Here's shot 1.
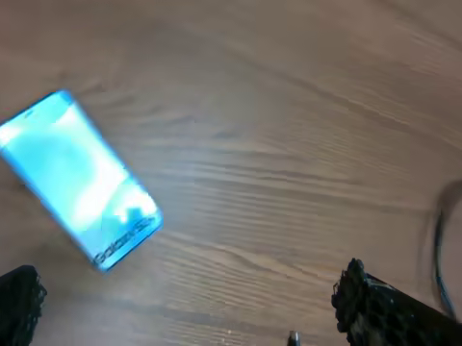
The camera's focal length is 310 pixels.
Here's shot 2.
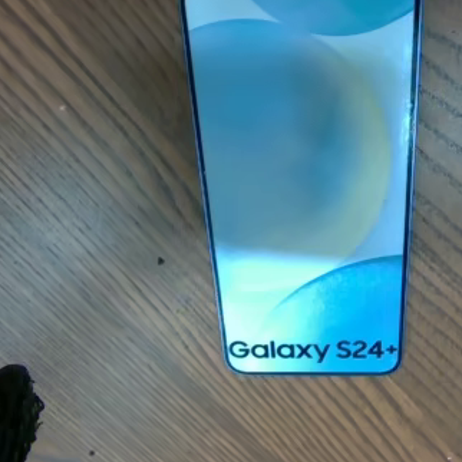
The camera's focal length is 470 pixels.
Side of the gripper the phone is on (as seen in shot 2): right
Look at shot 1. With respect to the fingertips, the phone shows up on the left side of the frame.
